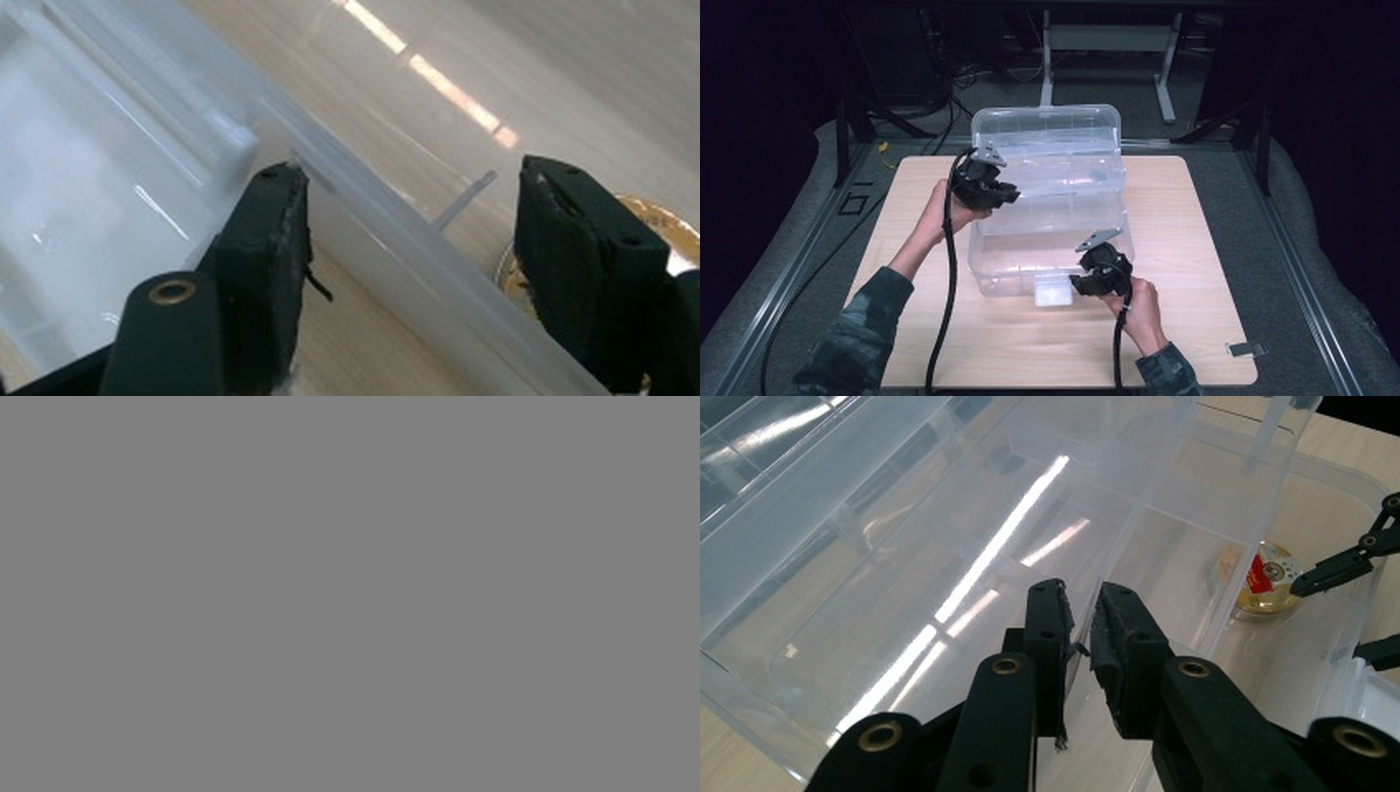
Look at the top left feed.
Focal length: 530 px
Question: So how far away from us is the white latch at (60, 169) in this picture? (Unit: cm)
Answer: 17.7 cm

Question: Depth estimate for the surface at (176, 229), please. (Unit: cm)
Answer: 17.3 cm

Question: Depth comparison between the surface at (215, 328) and the surface at (672, 209): which is farther?
Answer: The surface at (672, 209)

Question: Is the surface at (613, 242) set back farther from the camera than the surface at (686, 194)? Answer yes or no.
Answer: No

Question: Taking depth into account, what's the distance between the surface at (176, 229) and the white latch at (60, 169)? (Unit: cm)
Answer: 4.4 cm

Question: How far away does the surface at (618, 83) sit from the point where this was shot? (Unit: cm)
Answer: 19.8 cm

Question: Could you tell me how far apart the surface at (686, 194) and the surface at (613, 242) really are? (Unit: cm)
Answer: 14.2 cm

Question: What's the depth of the surface at (432, 42) in this frame? (Unit: cm)
Answer: 20.1 cm

